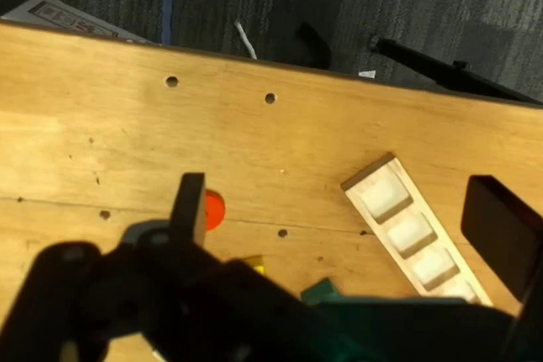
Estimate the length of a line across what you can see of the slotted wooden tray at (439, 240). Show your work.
True span ≈ 5.4 cm
Edges: (393, 259), (442, 226)
Apparent span = sqrt((442 - 393)^2 + (259 - 226)^2) = 59 px
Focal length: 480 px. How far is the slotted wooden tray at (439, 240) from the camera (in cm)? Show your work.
Distance = focal length * true span / apparent span = 480 * 5.4 / 59 = 43.9 cm
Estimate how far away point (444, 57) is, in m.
1.385
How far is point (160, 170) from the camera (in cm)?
40.2
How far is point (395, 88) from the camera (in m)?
0.397
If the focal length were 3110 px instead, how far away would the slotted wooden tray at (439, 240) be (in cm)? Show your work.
Distance = focal length * true span / apparent span = 3110 * 5.4 / 59 = 284.6 cm
